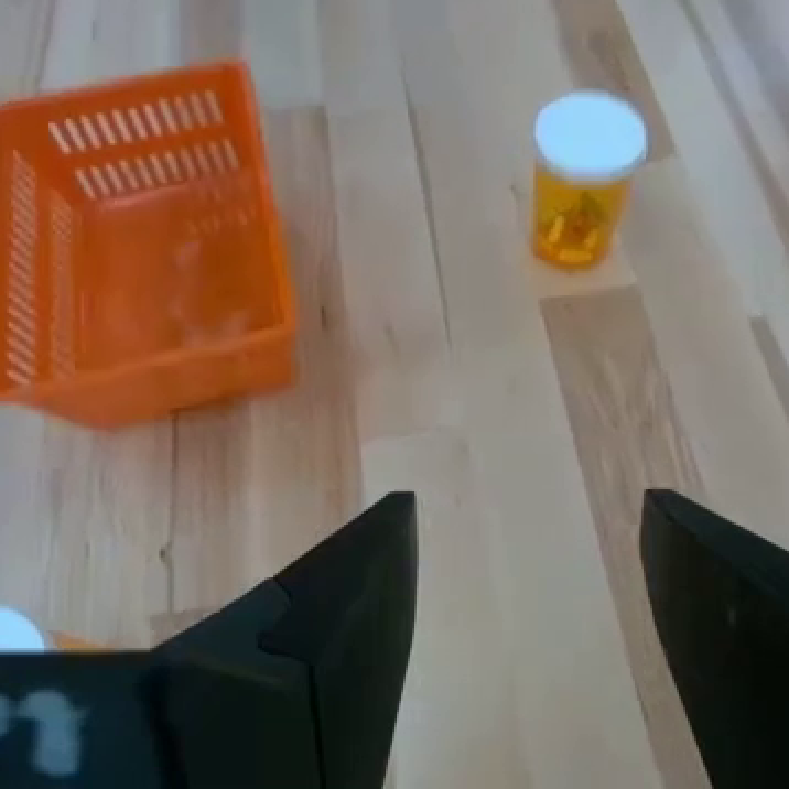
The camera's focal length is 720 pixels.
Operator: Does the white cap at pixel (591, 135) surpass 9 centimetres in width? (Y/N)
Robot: N
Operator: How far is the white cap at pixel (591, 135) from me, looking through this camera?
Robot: 28.2 centimetres
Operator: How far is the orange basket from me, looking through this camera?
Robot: 32.3 centimetres
